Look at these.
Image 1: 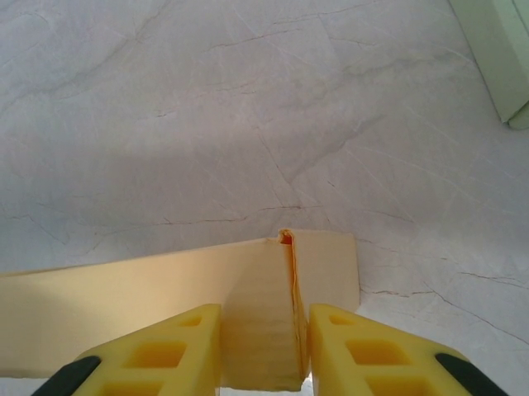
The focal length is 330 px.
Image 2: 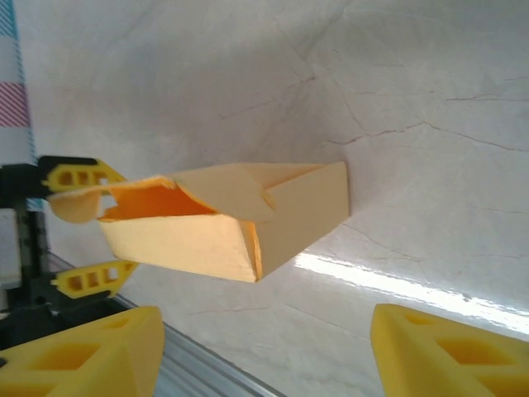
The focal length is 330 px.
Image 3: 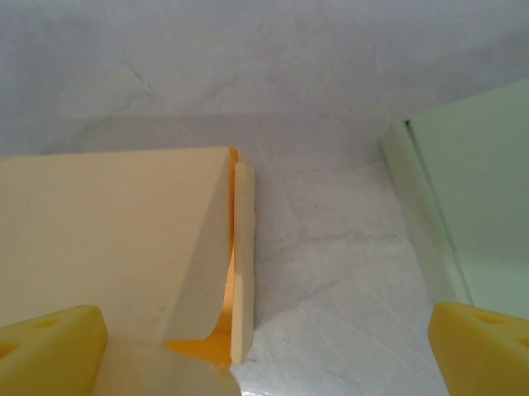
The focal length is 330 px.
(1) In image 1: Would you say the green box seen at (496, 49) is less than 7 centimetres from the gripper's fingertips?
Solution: No
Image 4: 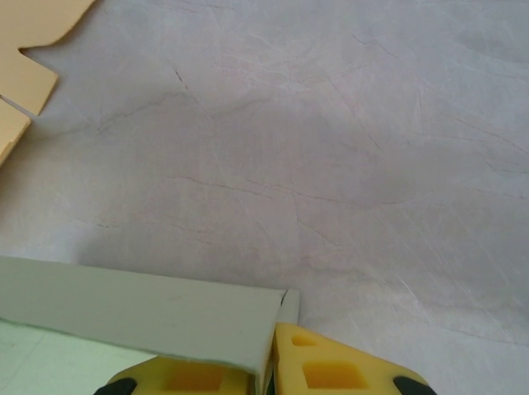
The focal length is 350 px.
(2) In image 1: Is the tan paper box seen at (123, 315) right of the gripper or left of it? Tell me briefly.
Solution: For the tan paper box seen at (123, 315), it's left.
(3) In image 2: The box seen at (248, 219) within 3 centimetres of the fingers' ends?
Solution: No
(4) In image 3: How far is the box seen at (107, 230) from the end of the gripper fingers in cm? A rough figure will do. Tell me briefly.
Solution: 8 centimetres.
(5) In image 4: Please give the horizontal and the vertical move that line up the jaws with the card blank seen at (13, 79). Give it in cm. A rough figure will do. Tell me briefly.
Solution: Adjust 19 centimetres to the left and 5 centimetres up.
